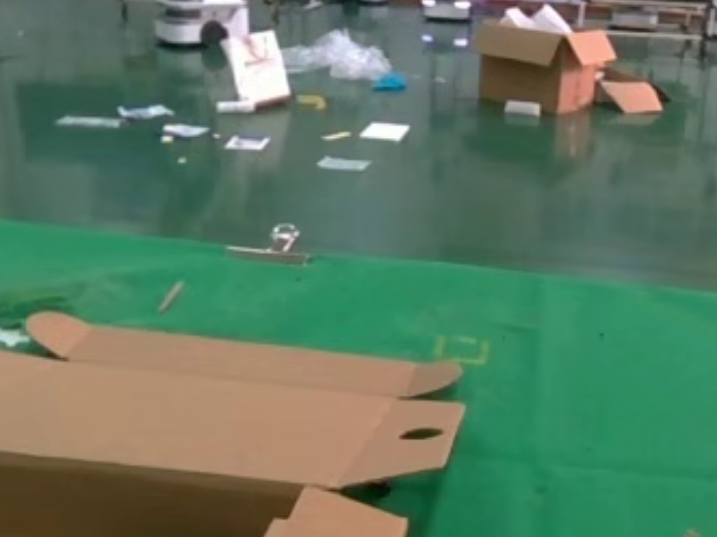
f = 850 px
Guess how far pixel column 105, row 263 is from the lens.
(a) 0.5 m
(b) 1.8 m
(c) 0.8 m
(d) 1.2 m
c
Checking: how far is pixel column 494, row 48 from my camera right now?
(a) 1.8 m
(b) 1.3 m
(c) 2.7 m
(d) 3.9 m
d
I wonder if pixel column 250, row 200 is further away from the camera than pixel column 436, row 105.
(a) Yes
(b) No
b
Tell me how far into the scene pixel column 386, row 118 sits, measured from the camera.
(a) 3.9 m
(b) 2.0 m
a
